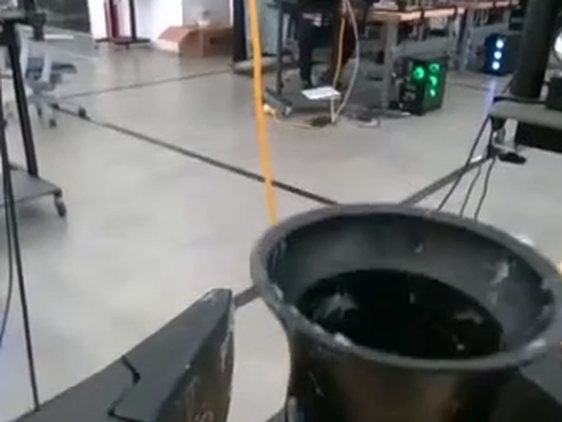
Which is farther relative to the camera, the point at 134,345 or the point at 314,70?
the point at 314,70

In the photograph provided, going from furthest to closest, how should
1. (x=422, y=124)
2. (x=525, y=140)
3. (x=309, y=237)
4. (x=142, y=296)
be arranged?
(x=422, y=124), (x=142, y=296), (x=525, y=140), (x=309, y=237)

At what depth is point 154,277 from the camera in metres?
2.254

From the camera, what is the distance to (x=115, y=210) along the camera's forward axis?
9.368ft

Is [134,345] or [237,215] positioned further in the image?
[237,215]

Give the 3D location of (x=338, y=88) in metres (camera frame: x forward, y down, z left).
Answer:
(4.753, -1.061, -0.494)

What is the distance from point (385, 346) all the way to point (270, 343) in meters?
1.842

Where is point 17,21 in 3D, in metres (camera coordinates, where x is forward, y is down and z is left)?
(2.274, -0.806, 1.118)

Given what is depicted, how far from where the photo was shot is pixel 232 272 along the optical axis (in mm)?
2322

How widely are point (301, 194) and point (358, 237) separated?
304.5 centimetres

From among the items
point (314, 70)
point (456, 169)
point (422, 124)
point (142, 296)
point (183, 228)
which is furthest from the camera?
point (314, 70)

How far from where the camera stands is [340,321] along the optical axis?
0.092 metres

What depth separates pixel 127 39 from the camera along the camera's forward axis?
6431 mm

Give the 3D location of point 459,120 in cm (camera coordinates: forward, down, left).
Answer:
(469.0, -77.1, -152.2)

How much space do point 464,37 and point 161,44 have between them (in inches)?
134.70

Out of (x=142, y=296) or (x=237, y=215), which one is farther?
(x=237, y=215)

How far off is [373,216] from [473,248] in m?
0.017

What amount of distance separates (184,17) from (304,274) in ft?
21.655

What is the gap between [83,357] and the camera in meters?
1.784

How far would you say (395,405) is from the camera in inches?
2.64

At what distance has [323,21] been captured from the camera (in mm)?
4666

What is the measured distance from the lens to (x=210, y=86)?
5.378 metres

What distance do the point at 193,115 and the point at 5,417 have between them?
11.002 feet
